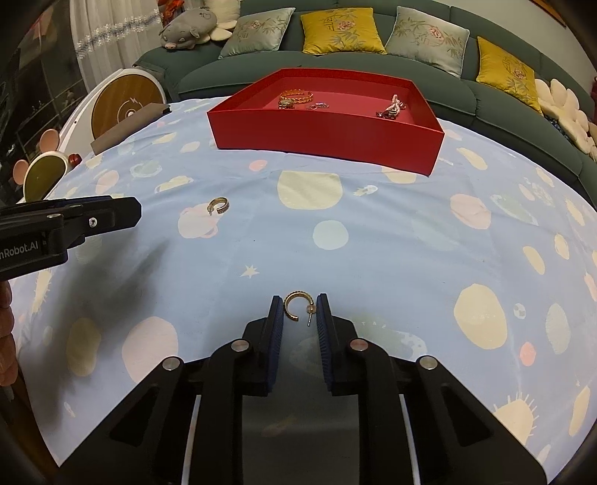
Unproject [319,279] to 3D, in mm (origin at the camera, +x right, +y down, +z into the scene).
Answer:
(13, 23, 139)

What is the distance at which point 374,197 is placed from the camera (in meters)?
0.177

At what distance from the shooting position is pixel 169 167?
239 mm

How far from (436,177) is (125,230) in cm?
31.4

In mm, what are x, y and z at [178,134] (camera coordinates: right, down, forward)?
(-191, -171, 301)

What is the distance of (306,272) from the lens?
0.143m

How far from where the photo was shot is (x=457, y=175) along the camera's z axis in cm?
19.7

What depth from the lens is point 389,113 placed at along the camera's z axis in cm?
28.3

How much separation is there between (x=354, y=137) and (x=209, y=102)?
1.216 feet

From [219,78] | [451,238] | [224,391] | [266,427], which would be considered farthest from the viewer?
[219,78]

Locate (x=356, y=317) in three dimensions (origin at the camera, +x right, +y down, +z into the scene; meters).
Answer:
(0.033, 0.042, 0.122)

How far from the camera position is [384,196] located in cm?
17.8

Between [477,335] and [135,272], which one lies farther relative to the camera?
[135,272]

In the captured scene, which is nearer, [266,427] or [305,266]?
[266,427]

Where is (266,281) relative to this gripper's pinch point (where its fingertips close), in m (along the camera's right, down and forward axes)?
(-0.021, -0.012, 0.010)

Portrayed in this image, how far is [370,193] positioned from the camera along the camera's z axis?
0.179 meters

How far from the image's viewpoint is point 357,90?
0.340 metres

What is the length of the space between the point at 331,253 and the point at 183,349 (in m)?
0.112

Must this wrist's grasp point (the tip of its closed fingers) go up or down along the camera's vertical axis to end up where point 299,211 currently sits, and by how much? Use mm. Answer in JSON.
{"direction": "up", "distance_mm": 60}

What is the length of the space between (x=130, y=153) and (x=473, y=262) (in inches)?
18.69

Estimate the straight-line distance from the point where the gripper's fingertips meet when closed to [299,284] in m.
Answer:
0.014

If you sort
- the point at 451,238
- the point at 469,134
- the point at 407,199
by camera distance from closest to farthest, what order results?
the point at 451,238 < the point at 407,199 < the point at 469,134

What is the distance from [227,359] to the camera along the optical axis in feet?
0.230

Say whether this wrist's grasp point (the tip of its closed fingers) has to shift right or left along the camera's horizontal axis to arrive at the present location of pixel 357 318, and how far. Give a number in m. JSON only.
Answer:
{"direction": "right", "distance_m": 0.032}

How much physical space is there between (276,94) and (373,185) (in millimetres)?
296

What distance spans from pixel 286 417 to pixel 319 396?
0.020 metres

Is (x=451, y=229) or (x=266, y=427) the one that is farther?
(x=451, y=229)
